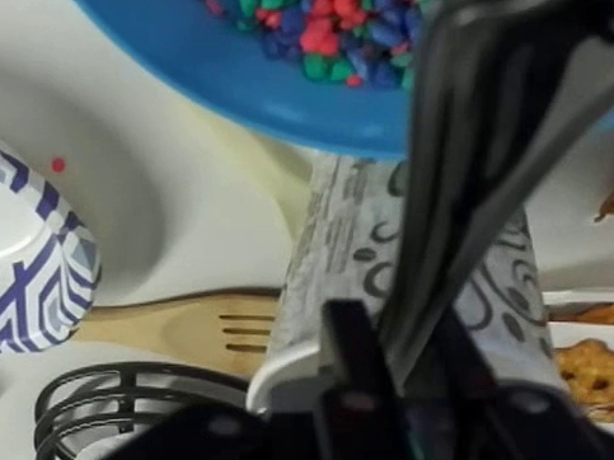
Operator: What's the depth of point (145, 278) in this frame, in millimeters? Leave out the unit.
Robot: 410
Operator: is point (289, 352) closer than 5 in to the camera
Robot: No
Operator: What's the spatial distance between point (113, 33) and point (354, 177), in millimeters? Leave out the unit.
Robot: 92
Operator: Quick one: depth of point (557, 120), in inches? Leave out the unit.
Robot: 4.8
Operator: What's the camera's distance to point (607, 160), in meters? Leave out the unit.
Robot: 0.324
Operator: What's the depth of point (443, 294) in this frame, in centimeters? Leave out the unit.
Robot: 14.4
